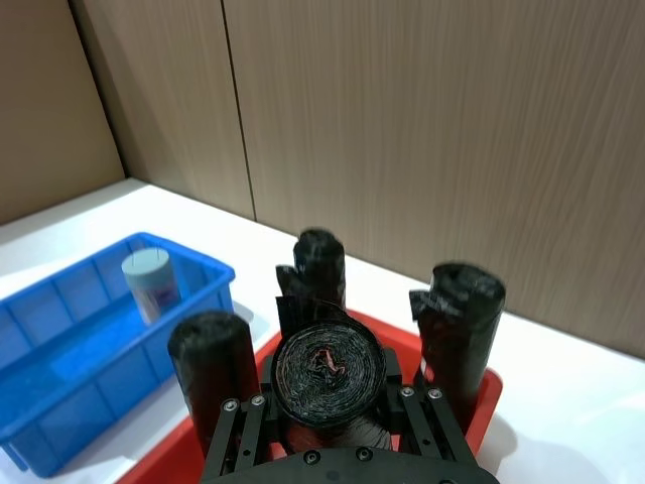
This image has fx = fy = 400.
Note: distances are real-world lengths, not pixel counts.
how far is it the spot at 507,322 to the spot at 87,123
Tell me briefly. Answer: Straight-line distance, the spot at 507,322 to the spot at 87,123: 82.5cm.
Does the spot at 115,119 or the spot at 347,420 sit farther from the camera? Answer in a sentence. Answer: Comparing the spot at 115,119 with the spot at 347,420, the object at greater depth is the spot at 115,119.
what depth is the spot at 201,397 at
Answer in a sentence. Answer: The distance from the camera to the spot at 201,397 is 22.3cm.
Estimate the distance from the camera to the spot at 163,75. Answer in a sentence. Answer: The z-distance from the camera to the spot at 163,75 is 65.5cm.
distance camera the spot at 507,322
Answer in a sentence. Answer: The depth of the spot at 507,322 is 44.8cm.
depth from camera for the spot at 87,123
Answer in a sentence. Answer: The depth of the spot at 87,123 is 78.5cm.
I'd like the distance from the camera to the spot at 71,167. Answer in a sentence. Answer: The spot at 71,167 is at a depth of 78.4cm.
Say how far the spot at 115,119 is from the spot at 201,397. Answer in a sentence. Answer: Taking depth into account, the spot at 115,119 and the spot at 201,397 are 77.2cm apart.
